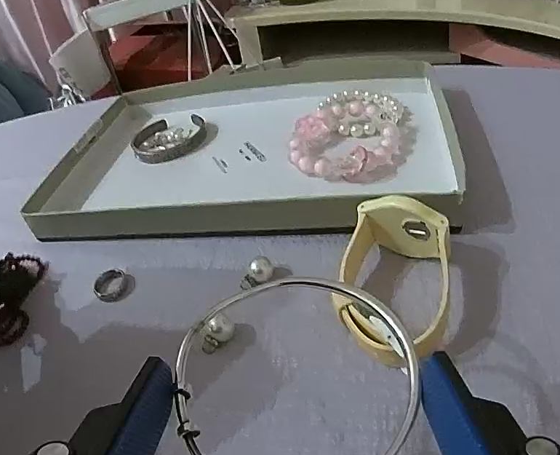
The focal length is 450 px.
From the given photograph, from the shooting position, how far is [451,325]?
19.3cm

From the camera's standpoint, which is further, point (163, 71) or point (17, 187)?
point (163, 71)

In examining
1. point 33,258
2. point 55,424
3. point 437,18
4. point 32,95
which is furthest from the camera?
point 32,95

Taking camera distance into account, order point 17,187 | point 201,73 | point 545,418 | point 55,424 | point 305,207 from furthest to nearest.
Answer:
1. point 201,73
2. point 17,187
3. point 305,207
4. point 55,424
5. point 545,418

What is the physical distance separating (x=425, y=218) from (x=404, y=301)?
0.042 metres

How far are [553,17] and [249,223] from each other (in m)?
0.662

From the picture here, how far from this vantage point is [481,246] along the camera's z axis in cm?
22.7

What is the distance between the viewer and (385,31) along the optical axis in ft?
2.471

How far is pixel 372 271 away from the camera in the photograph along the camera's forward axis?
0.228 m

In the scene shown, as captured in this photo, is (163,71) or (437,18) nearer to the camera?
(437,18)

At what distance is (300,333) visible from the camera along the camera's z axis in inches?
8.15

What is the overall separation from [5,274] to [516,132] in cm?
37.0

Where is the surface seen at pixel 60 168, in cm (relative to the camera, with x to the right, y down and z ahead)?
(-17.9, -4.9, 33.3)

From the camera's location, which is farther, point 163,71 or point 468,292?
point 163,71

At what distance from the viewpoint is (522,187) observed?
0.842ft

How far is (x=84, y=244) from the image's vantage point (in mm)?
291

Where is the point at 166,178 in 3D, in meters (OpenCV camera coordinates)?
(-0.086, -0.037, 0.332)

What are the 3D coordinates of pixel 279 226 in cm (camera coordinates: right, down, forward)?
(0.0, -0.1, 25.5)

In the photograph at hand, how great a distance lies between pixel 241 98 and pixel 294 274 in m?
0.226

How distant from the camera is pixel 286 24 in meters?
0.762

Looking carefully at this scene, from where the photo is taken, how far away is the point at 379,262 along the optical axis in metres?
0.232

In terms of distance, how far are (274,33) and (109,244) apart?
0.585 meters

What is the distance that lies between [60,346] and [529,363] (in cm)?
24.1
